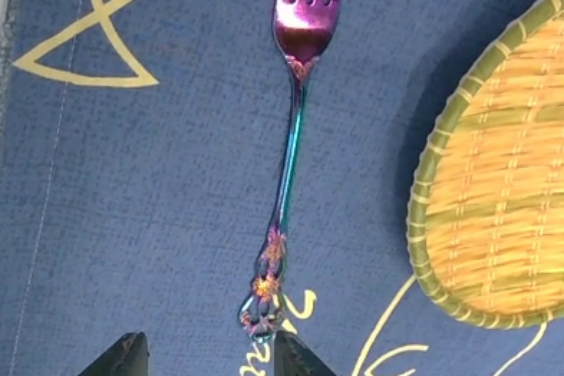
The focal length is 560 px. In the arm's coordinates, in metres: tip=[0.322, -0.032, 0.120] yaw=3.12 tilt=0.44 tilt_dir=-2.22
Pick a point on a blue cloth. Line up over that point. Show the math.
Blue cloth: pixel (129, 197)
Where the gripper would land: (147, 207)
Gap right in the image ~ -0.006 m
Gap up in the image ~ 0.005 m
Image right, in the arm's axes = (cos(yaw), sin(yaw)) = (cos(3.12), sin(3.12)) = (-1.000, 0.022)
Image up, in the arm's axes = (-sin(yaw), cos(yaw)) = (-0.022, -1.000)
Move = gap right * image right + gap up * image up = -0.006 * (-1.000, 0.022) + 0.005 * (-0.022, -1.000) = (0.006, -0.005) m
Goal = tip + move = (0.322, -0.032) + (0.006, -0.005) = (0.328, -0.037) m
Length of the move = sqrt(0.006**2 + (-0.005)**2) = 0.008 m
Lined up before the move (within 0.02 m)? 0.008 < 0.02, so yes
